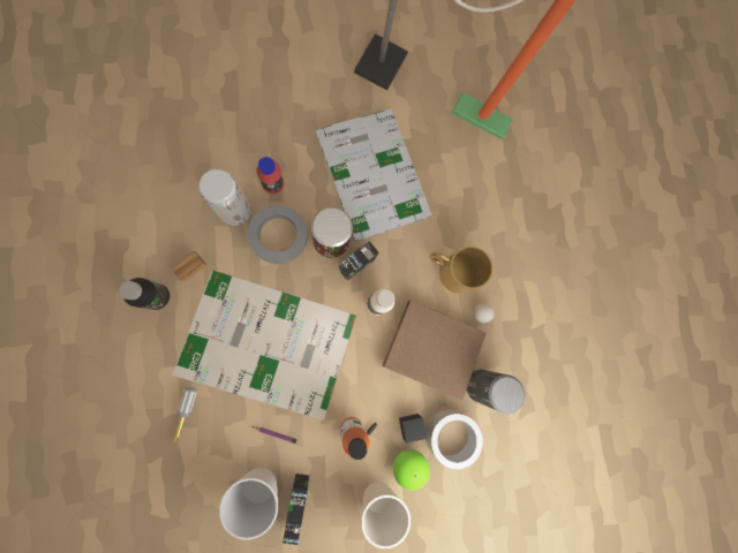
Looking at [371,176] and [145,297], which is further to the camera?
[371,176]

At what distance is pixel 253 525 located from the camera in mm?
669

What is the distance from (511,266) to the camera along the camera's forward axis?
0.86 m

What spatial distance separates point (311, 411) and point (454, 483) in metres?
0.31

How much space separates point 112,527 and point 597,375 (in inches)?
38.15

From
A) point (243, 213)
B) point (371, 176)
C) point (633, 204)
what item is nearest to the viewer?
point (243, 213)

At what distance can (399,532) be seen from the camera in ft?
2.23

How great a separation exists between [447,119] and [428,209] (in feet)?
0.72

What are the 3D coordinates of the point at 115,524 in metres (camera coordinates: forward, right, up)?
(0.710, -0.446, -0.438)

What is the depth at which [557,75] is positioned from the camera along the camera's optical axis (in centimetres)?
94.1

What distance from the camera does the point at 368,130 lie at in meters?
0.86

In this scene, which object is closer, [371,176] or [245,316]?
[245,316]

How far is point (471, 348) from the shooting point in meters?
0.79

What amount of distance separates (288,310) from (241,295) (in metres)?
0.10

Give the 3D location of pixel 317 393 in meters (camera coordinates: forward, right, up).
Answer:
(0.779, -0.099, -0.226)

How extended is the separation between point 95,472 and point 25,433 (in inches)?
5.52

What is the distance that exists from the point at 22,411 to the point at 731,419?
4.602 feet

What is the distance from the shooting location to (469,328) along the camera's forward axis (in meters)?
0.80

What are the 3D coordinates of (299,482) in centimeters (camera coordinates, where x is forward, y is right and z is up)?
(71.2, -12.3, -36.3)

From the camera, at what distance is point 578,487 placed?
80.6 centimetres

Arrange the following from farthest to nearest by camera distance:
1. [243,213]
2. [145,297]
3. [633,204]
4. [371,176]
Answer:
[633,204], [371,176], [243,213], [145,297]

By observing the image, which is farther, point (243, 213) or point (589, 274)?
point (589, 274)

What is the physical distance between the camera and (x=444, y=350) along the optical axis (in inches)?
31.02
